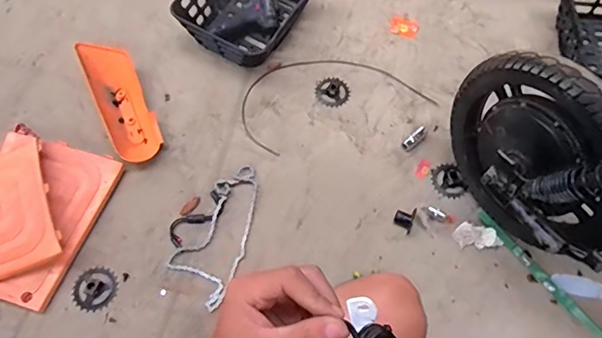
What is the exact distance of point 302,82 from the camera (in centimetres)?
114.6

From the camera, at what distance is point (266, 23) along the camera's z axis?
116.1cm

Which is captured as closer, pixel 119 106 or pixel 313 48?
pixel 119 106

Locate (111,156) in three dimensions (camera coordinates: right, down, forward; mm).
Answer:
(-413, -26, 994)

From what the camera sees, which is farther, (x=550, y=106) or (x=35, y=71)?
(x=35, y=71)

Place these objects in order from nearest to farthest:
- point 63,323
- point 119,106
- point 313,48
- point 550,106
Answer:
point 550,106 → point 63,323 → point 119,106 → point 313,48

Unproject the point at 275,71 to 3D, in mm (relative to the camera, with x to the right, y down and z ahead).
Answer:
(-65, -246, 1156)

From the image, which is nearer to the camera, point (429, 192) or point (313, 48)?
point (429, 192)

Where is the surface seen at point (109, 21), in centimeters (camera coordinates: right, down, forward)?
(-50.9, -39.2, 121.3)

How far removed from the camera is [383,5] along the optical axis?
4.193ft

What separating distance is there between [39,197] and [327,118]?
0.64 m

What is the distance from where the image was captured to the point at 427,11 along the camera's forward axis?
1.28 meters

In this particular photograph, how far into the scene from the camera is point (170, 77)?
1141mm

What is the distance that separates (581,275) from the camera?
3.201ft

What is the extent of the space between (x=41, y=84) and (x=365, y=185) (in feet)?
2.68

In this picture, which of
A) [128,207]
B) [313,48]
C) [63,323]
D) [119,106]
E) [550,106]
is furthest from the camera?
[313,48]

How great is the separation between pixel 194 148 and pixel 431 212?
0.56 metres

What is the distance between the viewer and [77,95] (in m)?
1.08

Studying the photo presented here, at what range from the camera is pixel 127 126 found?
41.75 inches

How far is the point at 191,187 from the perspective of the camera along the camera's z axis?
100.8 centimetres

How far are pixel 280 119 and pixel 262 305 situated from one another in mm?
803

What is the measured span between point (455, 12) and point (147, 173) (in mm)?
936

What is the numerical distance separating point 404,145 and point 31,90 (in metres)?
0.91
